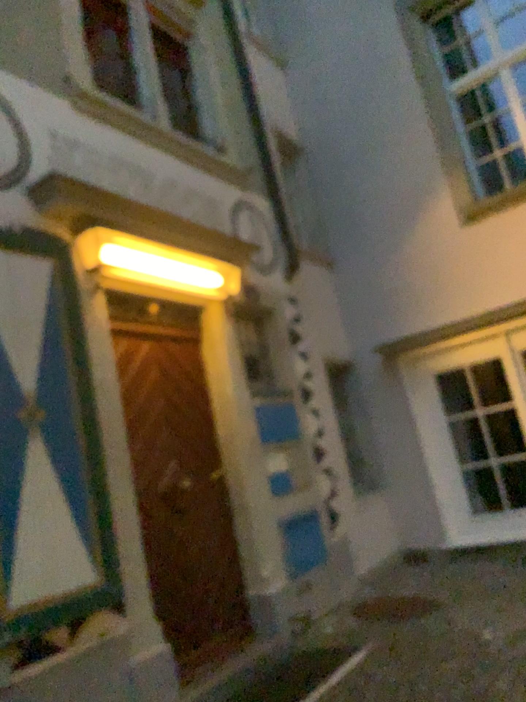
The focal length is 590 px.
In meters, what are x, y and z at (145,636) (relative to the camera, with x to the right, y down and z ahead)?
(-0.63, 1.59, 3.21)

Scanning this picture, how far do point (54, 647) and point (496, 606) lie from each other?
3.01 metres

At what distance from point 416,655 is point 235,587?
128cm

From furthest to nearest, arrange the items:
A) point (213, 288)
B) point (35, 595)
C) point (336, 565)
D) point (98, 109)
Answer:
point (336, 565)
point (213, 288)
point (98, 109)
point (35, 595)

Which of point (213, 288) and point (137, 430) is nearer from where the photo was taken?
point (137, 430)

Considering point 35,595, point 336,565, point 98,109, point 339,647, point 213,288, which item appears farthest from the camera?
point 336,565

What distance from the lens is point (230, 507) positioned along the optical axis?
427 cm

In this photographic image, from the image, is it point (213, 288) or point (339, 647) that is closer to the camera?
point (339, 647)

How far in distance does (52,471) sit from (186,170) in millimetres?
2862

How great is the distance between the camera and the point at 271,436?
4.79 meters

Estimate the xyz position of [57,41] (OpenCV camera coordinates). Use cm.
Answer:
(-135, -200, 392)

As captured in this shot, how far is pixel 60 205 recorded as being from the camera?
132 inches

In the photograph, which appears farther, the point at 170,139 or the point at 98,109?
the point at 170,139

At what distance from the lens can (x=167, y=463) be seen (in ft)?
13.0

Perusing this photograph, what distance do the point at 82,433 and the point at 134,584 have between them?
875 mm

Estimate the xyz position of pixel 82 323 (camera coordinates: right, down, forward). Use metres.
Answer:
(-1.03, -0.11, 3.41)

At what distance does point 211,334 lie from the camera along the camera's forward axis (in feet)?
14.9

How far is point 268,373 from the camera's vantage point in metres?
4.98

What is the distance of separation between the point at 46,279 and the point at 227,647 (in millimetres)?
2591

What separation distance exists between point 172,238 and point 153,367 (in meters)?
0.92

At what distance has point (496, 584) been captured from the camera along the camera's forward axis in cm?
462

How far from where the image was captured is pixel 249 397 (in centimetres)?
463

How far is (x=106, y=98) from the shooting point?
4.21m
